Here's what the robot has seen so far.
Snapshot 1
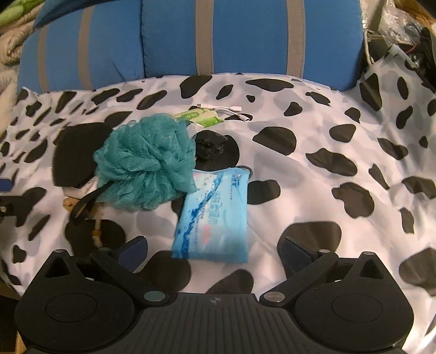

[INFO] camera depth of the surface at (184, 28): 387 mm.
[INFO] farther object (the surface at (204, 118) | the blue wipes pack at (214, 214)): The surface at (204, 118).
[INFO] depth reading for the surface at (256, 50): 394 mm.
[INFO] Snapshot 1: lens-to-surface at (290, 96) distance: 362 mm.
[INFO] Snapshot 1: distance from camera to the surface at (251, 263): 193 mm.
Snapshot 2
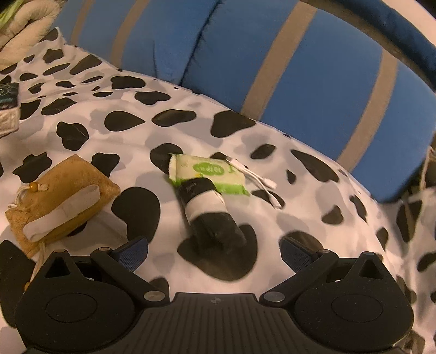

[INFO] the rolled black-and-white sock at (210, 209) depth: 203 mm.
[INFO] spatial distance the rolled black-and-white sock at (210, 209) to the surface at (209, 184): 35 mm.
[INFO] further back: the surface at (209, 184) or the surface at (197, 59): The surface at (197, 59).
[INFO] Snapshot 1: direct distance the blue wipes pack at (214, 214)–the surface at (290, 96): 297 mm.
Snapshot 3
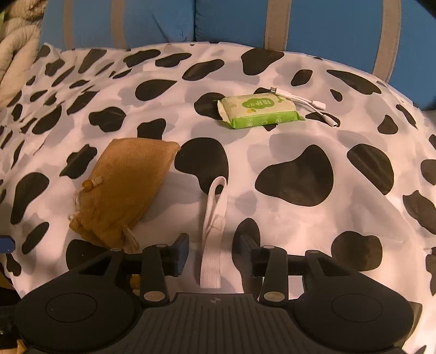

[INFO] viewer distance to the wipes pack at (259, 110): 233 mm.
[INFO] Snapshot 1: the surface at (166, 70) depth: 476 mm.
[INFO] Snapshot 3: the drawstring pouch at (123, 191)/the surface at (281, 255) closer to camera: The surface at (281, 255).
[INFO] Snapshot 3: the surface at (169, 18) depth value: 331 mm.
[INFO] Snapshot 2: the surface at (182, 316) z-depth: 49 mm.
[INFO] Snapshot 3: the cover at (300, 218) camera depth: 170 mm.
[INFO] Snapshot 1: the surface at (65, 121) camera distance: 457 mm.
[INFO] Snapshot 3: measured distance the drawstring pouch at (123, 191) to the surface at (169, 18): 410 mm.
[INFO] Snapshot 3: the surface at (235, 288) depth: 142 mm.
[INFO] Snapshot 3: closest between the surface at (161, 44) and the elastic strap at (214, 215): The elastic strap at (214, 215).
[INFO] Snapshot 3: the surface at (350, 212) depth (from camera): 159 mm.
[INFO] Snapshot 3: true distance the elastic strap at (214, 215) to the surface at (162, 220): 48 mm.
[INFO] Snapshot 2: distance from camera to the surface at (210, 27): 347 mm.
